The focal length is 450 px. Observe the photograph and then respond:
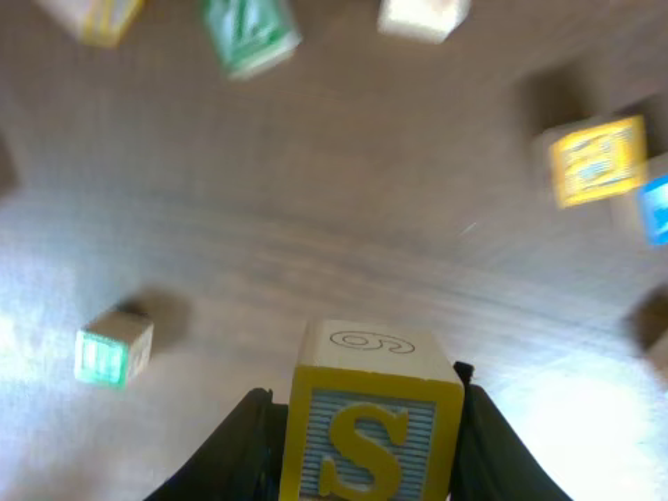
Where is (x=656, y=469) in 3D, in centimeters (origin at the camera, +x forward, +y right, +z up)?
(27.4, 19.8, -13.5)

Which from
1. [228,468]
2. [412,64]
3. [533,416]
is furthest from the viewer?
[533,416]

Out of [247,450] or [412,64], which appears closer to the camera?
[247,450]

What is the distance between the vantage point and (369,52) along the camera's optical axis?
0.719 ft

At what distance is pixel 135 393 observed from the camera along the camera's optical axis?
0.300 metres

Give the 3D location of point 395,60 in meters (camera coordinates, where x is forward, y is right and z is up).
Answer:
(0.219, 0.030, 0.093)

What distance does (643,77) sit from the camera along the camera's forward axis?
20.9 centimetres

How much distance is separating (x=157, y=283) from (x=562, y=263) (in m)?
0.231

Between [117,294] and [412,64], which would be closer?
[412,64]

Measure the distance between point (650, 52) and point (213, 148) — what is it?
21.8 cm

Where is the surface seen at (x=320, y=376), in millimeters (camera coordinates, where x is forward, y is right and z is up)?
(76, -2, -21)

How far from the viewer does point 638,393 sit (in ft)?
0.850

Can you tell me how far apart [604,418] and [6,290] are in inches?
14.88

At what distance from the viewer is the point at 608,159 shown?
7.63 inches

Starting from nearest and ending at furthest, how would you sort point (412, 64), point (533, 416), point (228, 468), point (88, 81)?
point (228, 468) < point (412, 64) < point (88, 81) < point (533, 416)

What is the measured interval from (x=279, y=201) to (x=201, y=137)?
0.175 feet

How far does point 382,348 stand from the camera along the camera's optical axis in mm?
87

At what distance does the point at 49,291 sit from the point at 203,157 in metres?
0.137

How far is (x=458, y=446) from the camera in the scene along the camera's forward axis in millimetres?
78

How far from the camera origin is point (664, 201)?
0.195 m

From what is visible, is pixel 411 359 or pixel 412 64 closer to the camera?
pixel 411 359

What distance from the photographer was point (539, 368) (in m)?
0.261

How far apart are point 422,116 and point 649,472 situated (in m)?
0.259
